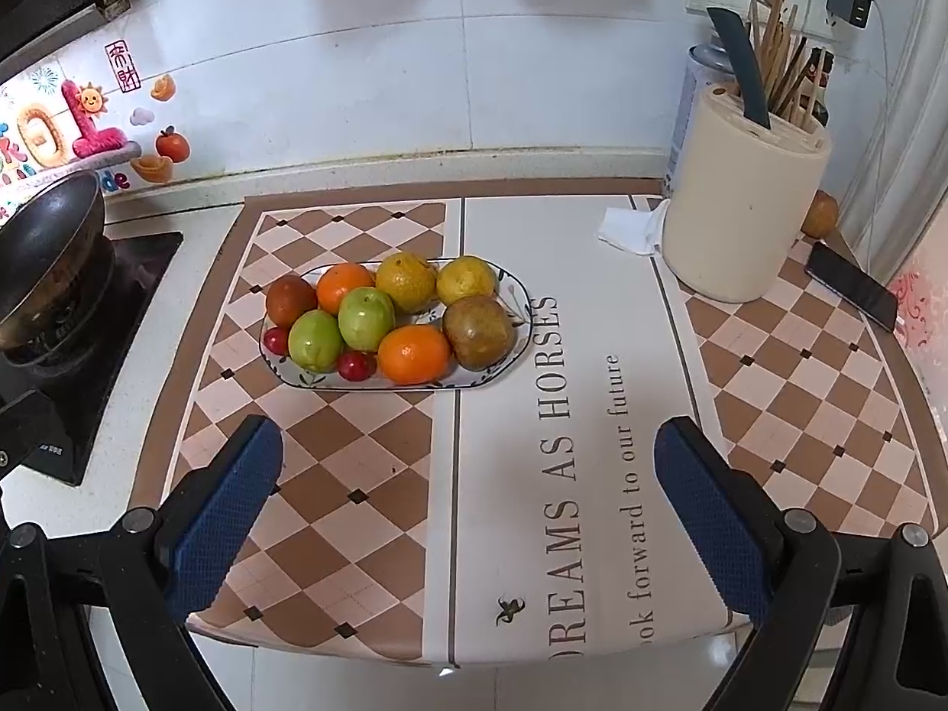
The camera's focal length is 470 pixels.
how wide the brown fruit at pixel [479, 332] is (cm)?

5.7 cm

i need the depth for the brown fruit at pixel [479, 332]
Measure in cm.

40.1 cm

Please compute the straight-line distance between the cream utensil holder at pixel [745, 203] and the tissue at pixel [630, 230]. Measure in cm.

17.4 cm

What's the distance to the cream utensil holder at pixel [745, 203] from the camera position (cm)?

38.5 cm

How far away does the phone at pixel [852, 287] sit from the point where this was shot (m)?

0.462 m

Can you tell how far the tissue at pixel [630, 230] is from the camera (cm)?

54.6 cm

